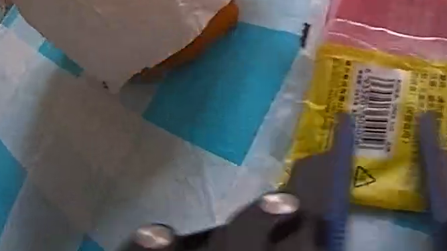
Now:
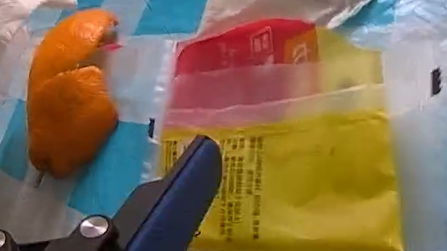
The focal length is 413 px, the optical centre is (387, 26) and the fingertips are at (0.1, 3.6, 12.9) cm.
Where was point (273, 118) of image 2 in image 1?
out of view
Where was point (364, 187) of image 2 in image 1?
out of view
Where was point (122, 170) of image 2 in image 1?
[248, 84]
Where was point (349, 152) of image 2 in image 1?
out of view
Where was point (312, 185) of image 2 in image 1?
out of view
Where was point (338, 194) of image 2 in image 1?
out of view
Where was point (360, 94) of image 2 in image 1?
out of view
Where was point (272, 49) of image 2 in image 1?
out of view
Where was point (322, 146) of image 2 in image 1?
out of view
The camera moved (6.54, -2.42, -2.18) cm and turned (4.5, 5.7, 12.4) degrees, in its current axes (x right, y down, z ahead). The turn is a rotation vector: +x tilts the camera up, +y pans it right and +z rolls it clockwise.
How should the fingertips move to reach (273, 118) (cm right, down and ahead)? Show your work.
Same point in image 1: out of view, so can't triangulate
Depth ≈ 15.5 cm
Right of the camera ≈ -4.5 cm
Down from the camera ≈ 3.6 cm
From the fingertips = (right, down, depth) - fingertips = (-4.5, 3.6, 15.5) - (0.1, 3.6, 12.9) = (-4.6, 0.0, 2.6) cm
Between the fingers? no
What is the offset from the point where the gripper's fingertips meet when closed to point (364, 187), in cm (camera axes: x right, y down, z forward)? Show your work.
Same point in image 1: out of view, so can't triangulate
Depth ≈ 13.5 cm
Right of the camera ≈ -0.8 cm
Down from the camera ≈ 5.6 cm
From the fingertips = (right, down, depth) - fingertips = (-0.8, 5.6, 13.5) - (0.1, 3.6, 12.9) = (-0.9, 2.0, 0.6) cm
Between the fingers? no
